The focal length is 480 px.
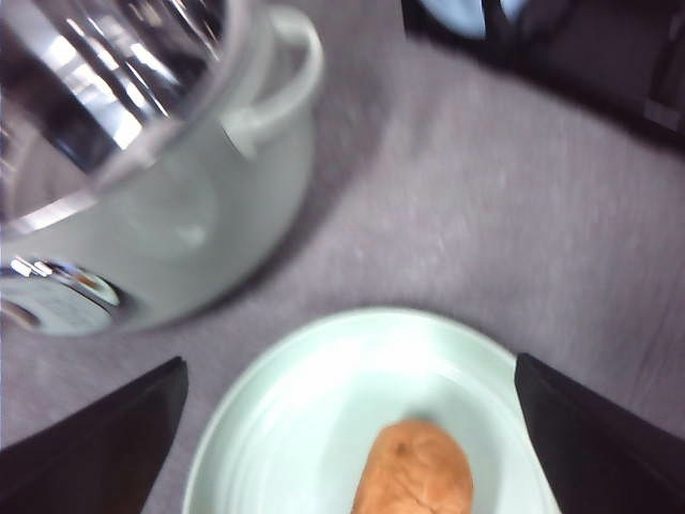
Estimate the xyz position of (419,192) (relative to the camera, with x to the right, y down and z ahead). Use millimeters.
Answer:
(47, -44, 339)

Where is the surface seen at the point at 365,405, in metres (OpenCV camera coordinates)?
(0.008, 0.085, 0.276)

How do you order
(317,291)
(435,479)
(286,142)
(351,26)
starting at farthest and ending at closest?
1. (351,26)
2. (317,291)
3. (286,142)
4. (435,479)

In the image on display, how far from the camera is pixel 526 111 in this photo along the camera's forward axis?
35.3 centimetres

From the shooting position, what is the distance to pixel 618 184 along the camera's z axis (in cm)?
31.4

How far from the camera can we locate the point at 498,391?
26.0 cm

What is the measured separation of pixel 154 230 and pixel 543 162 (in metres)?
0.251

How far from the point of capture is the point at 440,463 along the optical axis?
213mm

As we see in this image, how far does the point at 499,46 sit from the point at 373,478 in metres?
0.302

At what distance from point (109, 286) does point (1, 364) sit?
0.162 m

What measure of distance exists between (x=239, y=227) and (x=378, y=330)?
3.84 inches

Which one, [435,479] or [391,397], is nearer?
[435,479]

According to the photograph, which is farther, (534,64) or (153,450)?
(534,64)

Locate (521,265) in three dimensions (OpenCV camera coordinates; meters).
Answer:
(0.106, 0.006, 0.301)

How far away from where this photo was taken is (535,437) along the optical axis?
0.109m

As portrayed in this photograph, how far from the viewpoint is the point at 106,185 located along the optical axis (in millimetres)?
206

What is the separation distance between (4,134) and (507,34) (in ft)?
1.207

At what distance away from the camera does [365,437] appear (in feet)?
0.883

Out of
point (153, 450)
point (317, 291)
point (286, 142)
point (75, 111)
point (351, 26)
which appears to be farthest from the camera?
point (351, 26)

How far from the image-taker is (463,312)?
29.4cm

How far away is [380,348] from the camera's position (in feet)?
0.921

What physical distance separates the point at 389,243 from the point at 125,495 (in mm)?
248
